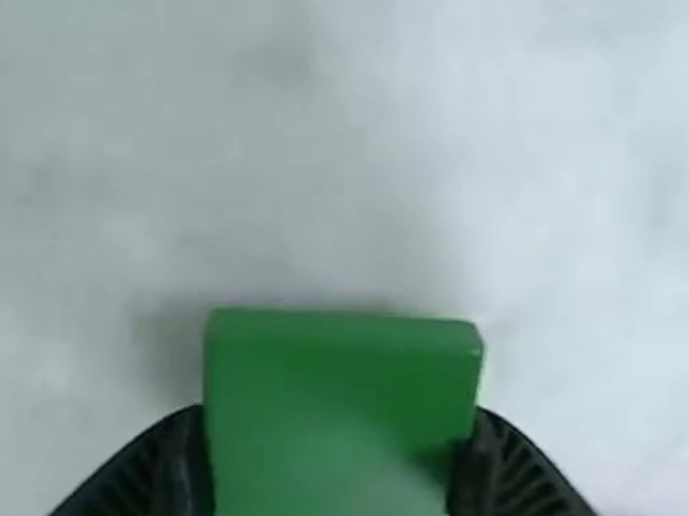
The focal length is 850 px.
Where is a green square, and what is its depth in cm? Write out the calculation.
Pixel: (336, 438)
Edges: (205, 429), (464, 440)
Size in the image = √((464 − 205)² + (440 − 429)²) = 259 px
Actual size ≈ 3.6 cm
Distance = focal length × actual size / size in the image = 850 × 3.6 / 259 = 11.8 cm
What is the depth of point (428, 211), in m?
0.121
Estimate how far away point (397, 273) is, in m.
0.125
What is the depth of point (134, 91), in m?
0.118
